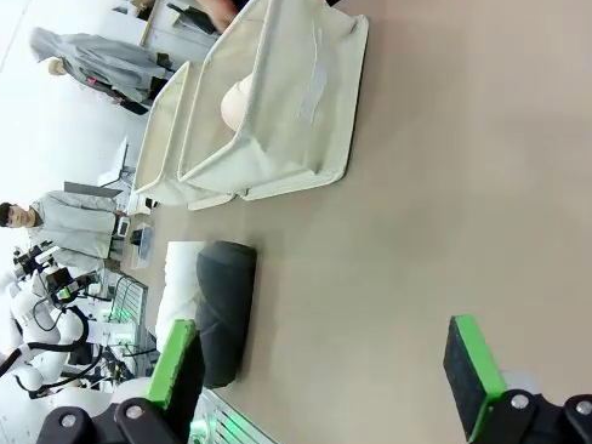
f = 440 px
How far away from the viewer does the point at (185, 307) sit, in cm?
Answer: Approximately 74.4 cm.
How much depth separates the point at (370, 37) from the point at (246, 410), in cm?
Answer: Something like 8.5 cm.
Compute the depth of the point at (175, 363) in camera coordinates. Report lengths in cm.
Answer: About 11.6 cm.
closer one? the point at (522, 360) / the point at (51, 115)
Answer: That's the point at (522, 360).
